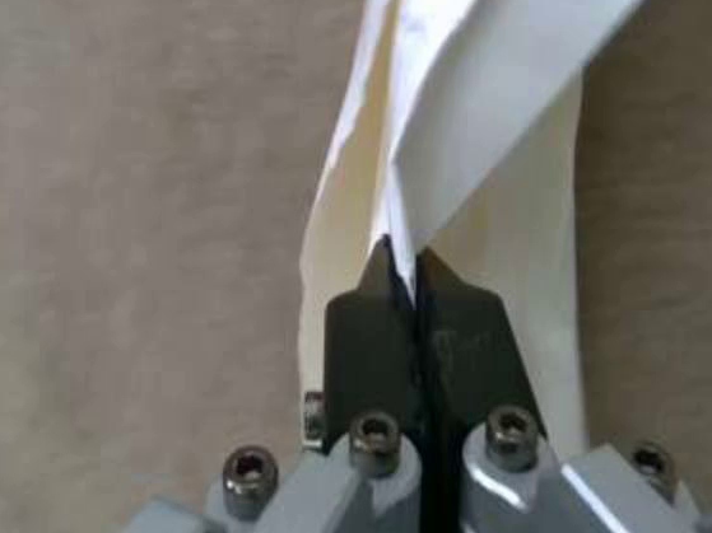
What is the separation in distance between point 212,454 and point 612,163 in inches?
6.63

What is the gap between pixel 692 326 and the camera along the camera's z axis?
0.16m

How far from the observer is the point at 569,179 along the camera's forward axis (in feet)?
0.55

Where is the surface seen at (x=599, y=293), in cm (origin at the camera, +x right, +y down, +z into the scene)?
(6.8, 0.6, 17.3)

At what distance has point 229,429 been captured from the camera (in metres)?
0.24

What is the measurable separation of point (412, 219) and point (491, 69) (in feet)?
0.10

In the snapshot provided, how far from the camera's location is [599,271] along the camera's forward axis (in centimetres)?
17.3

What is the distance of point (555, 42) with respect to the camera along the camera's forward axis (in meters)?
0.14

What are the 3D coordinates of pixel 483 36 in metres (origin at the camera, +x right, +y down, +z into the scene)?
(0.027, -0.037, 0.134)

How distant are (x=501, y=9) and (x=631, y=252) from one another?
7.0 centimetres

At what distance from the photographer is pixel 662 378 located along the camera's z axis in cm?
16.4

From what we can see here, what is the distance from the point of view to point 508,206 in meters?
0.16

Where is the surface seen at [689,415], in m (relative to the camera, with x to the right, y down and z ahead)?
(0.087, 0.029, 0.161)

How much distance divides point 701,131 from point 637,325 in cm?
4.1

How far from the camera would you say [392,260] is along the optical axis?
0.14 meters

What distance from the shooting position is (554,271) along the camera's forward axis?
0.17 metres

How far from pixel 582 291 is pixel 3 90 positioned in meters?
0.32
